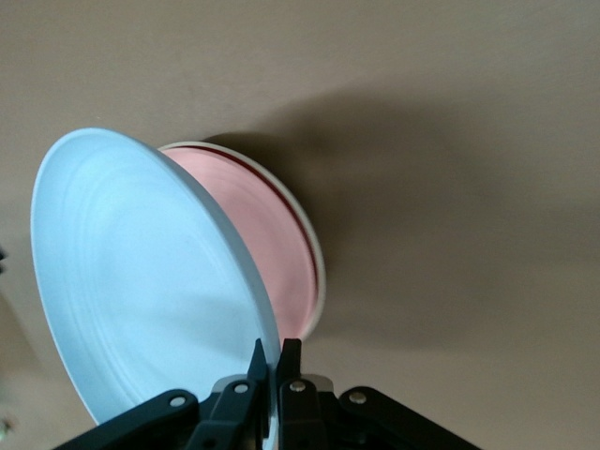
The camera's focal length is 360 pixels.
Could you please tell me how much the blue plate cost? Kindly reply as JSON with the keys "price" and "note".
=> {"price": null, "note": "The price can't be determined from the photo."}
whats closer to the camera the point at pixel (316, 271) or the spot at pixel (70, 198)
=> It looks like the spot at pixel (70, 198) is nearer.
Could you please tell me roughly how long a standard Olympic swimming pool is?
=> A standard Olympic swimming pool is 50 metres long.
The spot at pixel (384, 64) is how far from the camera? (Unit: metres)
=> It's roughly 0.223 meters from the lens.
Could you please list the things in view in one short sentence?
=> I can see a blue plate, a pink dish with a pale rim, a black gripper and a plain beige surface.
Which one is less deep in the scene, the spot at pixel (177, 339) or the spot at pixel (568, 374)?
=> The spot at pixel (177, 339) is nearer.
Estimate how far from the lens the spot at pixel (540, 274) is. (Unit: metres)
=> I'd say 0.233 meters.
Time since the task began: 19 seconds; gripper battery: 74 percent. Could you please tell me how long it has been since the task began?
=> 19 seconds.
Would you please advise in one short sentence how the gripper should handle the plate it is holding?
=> Please keep a steady, gentle grip on its rim and move it slowly so it doesn't slip or knock anything.
